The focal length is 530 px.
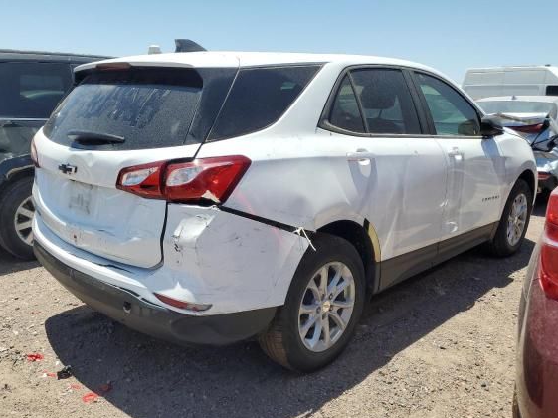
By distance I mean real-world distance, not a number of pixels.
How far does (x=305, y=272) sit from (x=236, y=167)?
72cm

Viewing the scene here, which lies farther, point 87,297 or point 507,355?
point 507,355

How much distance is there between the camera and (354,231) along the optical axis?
10.5 ft

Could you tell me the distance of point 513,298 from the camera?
4311mm

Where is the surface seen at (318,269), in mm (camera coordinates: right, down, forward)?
(216, 327, 2893)

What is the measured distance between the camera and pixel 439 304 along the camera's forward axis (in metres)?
4.15

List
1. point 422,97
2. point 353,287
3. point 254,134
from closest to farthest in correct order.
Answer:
point 254,134, point 353,287, point 422,97

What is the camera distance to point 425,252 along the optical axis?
380 cm

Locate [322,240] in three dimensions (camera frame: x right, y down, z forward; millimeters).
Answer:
(239, 171, 2912)

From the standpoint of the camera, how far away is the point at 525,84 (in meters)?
13.3

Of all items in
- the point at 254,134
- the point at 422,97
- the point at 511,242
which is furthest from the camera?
the point at 511,242

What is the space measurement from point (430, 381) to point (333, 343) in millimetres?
583

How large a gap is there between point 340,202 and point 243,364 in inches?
46.2

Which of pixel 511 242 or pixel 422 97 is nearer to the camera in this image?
pixel 422 97

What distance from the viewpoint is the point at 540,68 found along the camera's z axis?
13024 millimetres

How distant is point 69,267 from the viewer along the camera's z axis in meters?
2.88

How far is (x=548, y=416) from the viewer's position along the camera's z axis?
1683 mm

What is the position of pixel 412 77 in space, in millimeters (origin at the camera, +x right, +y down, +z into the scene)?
(960, -950, 3848)

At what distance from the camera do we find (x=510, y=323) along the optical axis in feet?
12.6

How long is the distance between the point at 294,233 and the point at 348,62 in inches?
48.3

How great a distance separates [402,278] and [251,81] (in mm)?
1803

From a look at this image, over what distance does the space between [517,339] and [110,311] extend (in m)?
1.87

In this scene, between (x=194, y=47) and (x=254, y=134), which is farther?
(x=194, y=47)
